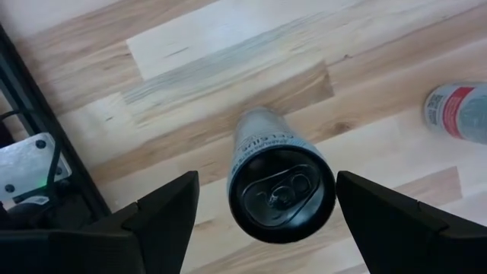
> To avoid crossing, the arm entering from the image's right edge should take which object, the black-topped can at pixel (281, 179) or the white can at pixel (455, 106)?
The white can
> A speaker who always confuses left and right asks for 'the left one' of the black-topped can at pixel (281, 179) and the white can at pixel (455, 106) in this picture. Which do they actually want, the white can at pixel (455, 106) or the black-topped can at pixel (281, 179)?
The white can
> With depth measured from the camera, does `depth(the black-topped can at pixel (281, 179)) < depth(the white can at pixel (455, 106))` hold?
Yes
